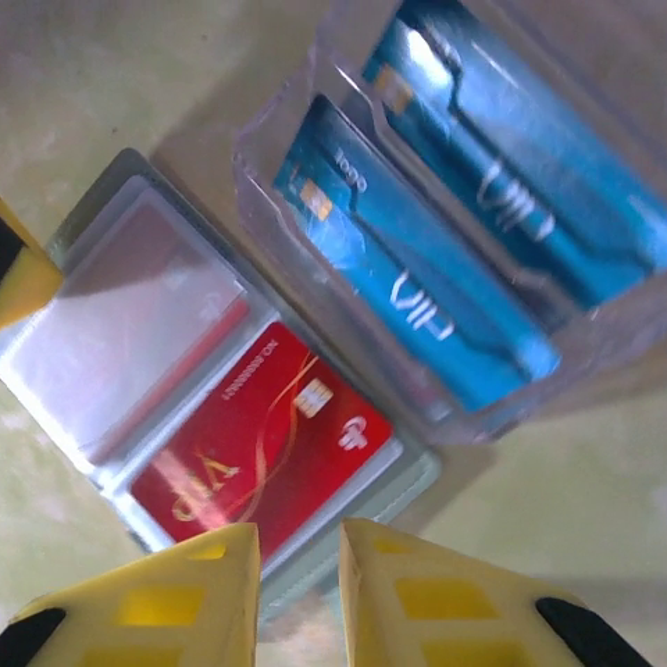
Operator: If the blue credit card @ [403, 260] slides left in the image, does the sideways gap between it and the red credit card @ [282, 431] get smaller?
Robot: yes
Operator: If the red credit card @ [282, 431] tows the blue credit card @ [403, 260] behind it, which way is the pair heading in the image, left or right?
Robot: left
